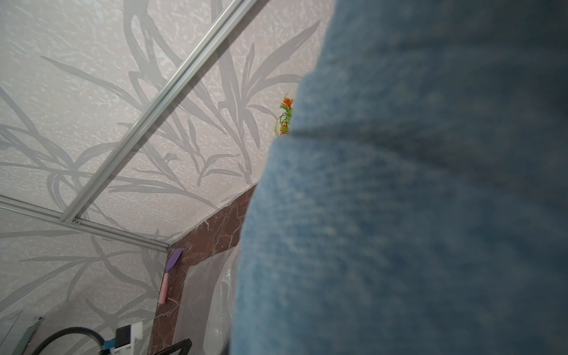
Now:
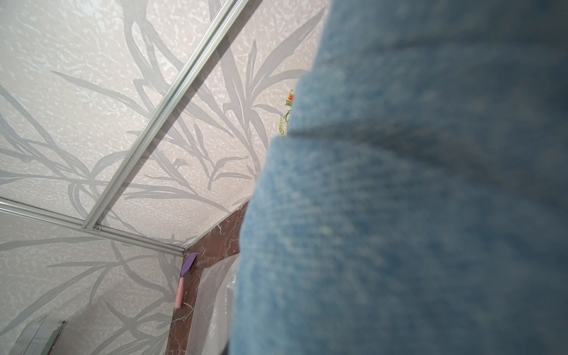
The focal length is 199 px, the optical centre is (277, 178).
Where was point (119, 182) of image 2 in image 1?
[105, 174]
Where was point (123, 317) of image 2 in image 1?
[103, 314]
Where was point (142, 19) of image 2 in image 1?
[143, 14]
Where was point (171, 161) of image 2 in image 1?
[162, 156]
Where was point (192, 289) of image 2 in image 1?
[178, 284]
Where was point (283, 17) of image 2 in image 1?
[281, 25]
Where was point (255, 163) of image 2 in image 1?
[246, 161]
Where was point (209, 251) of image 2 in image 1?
[195, 247]
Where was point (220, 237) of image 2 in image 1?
[208, 233]
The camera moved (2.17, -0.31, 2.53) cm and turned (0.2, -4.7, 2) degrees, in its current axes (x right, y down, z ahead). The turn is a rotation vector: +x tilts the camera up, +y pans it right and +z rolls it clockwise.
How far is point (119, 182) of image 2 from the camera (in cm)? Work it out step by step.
Match in image 1: (105, 174)
Lens distortion: small
Without the rotation = (105, 174) rotated by (-0.2, 4.7, -2) degrees = (132, 180)
Shift in x = 132 − 119 = 13 px
Pixels from centre = 132 − 277 = -145 px
Depth = (focal length × move right − pixels from centre × move ahead) / shift = (199 × 2.17 − (-145) × 2.53) / 13 = (431.83 − (-366.85)) / 13 = 798.68 / 13 = 61.4 cm
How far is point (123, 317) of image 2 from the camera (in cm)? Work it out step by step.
Match in image 1: (103, 314)
Lens distortion: small, but non-square pixels can throw off triangulation
Depth ≈ 75.3 cm
